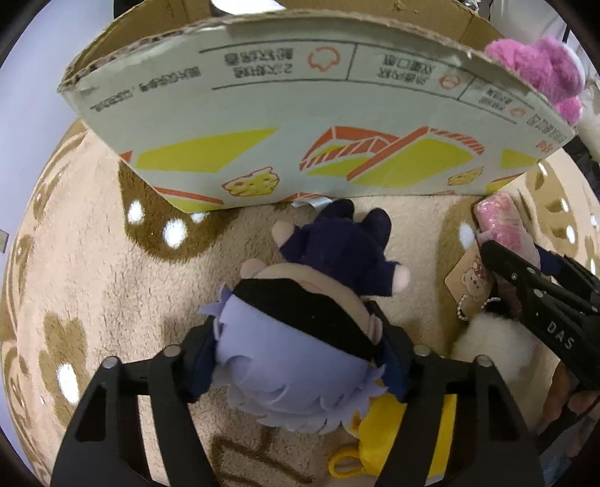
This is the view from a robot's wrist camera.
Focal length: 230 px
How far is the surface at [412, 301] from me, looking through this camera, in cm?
12.3 cm.
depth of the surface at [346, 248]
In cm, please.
9.8 cm.
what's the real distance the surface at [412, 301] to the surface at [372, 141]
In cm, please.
9.5 cm.
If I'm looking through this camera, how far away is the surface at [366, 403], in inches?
3.0 in.
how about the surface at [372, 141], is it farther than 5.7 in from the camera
Nope.
